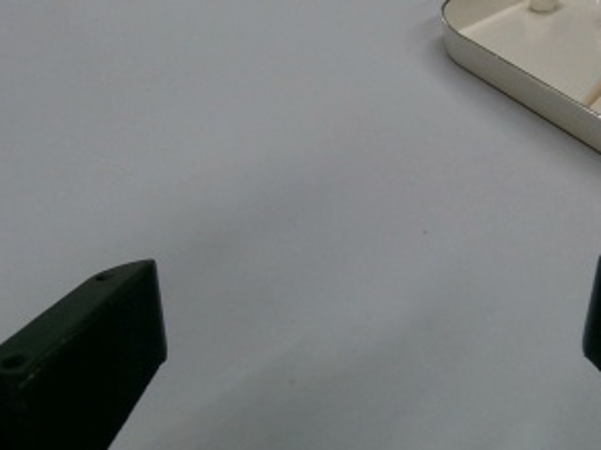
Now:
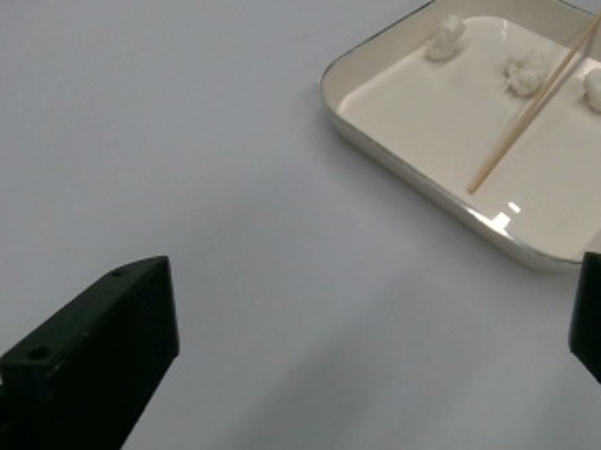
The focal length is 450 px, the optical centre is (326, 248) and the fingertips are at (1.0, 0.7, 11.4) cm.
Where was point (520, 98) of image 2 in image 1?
out of view
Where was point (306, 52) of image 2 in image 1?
out of view
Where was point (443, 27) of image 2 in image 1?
out of view
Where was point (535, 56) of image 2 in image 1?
out of view
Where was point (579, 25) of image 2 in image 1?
out of view
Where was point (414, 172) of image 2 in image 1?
[537, 81]
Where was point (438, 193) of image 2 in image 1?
[563, 100]
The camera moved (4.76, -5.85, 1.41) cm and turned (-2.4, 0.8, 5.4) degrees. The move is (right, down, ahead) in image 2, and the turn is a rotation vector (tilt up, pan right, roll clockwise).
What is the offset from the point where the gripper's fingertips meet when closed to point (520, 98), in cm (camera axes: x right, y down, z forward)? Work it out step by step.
In image 1: out of view, so can't triangulate
Estimated depth ~ 22.3 cm
Right of the camera = (x - centre x) * depth / focal length = (520 - 326) * 22.3 / 450 = 9.6 cm
Down from the camera = (y - centre y) * depth / focal length = (98 - 248) * 22.3 / 450 = -7.4 cm
Offset = (right, down, depth) - fingertips = (9.6, -7.4, 22.3) - (1.0, 0.7, 11.4) = (8.6, -8.1, 10.9) cm
Would the fingertips close on that exact spot? no
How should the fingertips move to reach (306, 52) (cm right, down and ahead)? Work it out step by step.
In image 1: out of view, so can't triangulate
Estimated depth ~ 25.0 cm
Right of the camera = (x - centre x) * depth / focal length = (306 - 326) * 25.0 / 450 = -1.1 cm
Down from the camera = (y - centre y) * depth / focal length = (52 - 248) * 25.0 / 450 = -10.9 cm
Offset = (right, down, depth) - fingertips = (-1.1, -10.9, 25.0) - (1.0, 0.7, 11.4) = (-2.1, -11.6, 13.6) cm
Would the fingertips close on that exact spot? no
